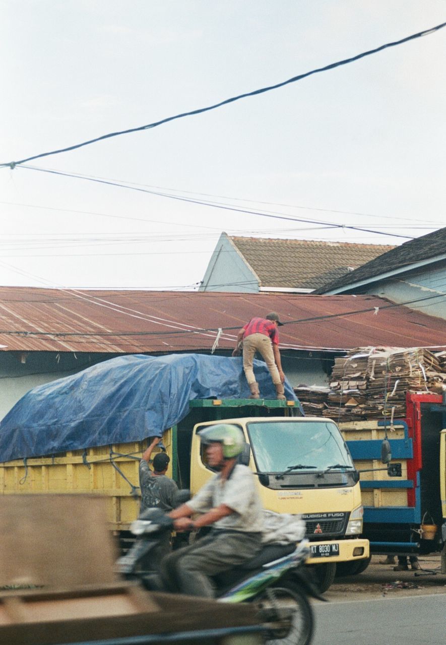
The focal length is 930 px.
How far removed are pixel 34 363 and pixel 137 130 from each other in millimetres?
9903

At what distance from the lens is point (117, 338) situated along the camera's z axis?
23094mm

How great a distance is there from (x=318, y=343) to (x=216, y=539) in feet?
57.4

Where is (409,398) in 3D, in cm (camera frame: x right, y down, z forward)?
(264, 108, 1310)

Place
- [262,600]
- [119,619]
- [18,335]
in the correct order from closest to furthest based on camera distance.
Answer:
1. [119,619]
2. [262,600]
3. [18,335]

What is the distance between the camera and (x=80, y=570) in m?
4.82

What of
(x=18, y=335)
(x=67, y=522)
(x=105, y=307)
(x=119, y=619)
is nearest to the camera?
(x=119, y=619)

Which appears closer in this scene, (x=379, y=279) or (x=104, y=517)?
(x=104, y=517)

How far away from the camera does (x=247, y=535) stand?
6840 millimetres

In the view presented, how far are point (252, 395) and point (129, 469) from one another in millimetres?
2075

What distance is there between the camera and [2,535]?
4.72 m

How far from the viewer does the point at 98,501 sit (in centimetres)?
510

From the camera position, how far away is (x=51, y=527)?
16.0 ft

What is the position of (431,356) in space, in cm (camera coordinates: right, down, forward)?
(330, 54, 1467)

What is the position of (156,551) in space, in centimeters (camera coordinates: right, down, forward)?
(-50, 173, 703)

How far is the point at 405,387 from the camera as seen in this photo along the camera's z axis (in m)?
13.9

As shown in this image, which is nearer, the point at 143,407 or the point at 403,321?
the point at 143,407

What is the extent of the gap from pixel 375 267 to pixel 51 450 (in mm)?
18953

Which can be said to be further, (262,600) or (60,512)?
(262,600)

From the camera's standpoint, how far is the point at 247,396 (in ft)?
44.8

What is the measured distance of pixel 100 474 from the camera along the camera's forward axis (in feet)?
45.4

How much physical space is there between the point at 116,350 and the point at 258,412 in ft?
28.9

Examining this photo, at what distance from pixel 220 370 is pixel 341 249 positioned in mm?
29651
